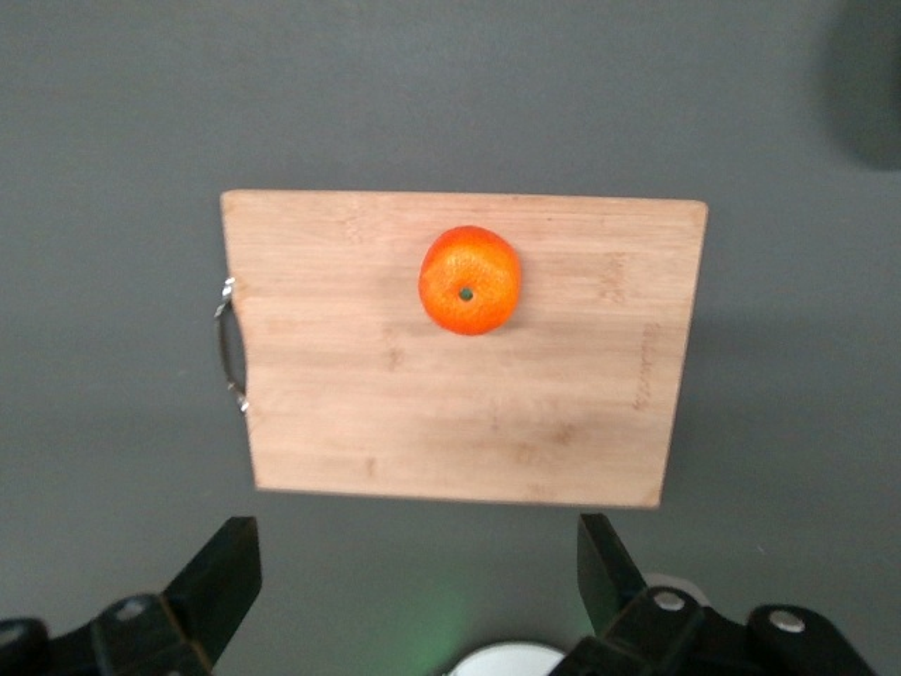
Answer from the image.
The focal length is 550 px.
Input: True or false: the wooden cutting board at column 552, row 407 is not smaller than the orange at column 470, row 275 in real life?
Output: true
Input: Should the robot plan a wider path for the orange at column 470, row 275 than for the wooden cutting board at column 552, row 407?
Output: no
